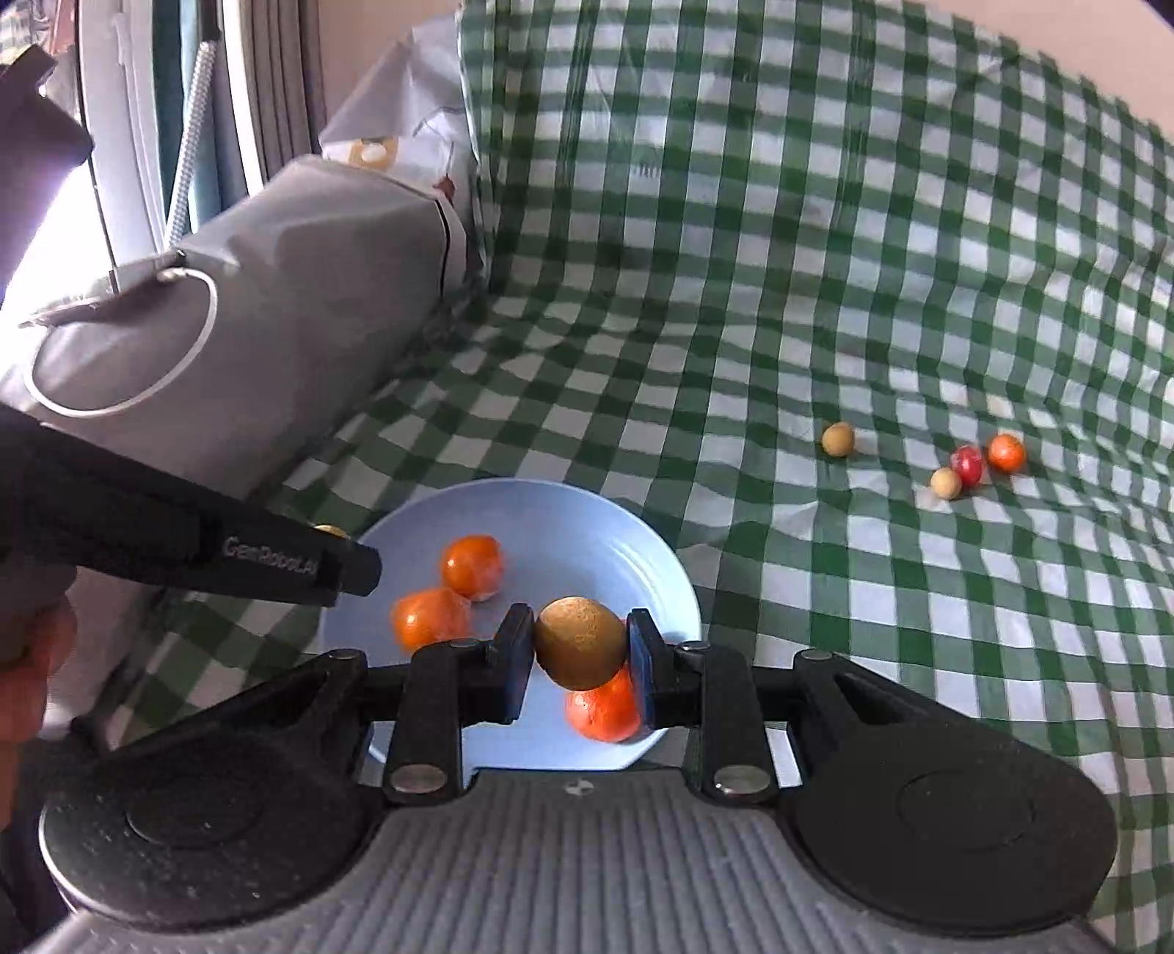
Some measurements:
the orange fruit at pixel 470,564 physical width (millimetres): 33
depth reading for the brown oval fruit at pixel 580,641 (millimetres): 126
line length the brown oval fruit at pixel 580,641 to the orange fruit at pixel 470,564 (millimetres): 161
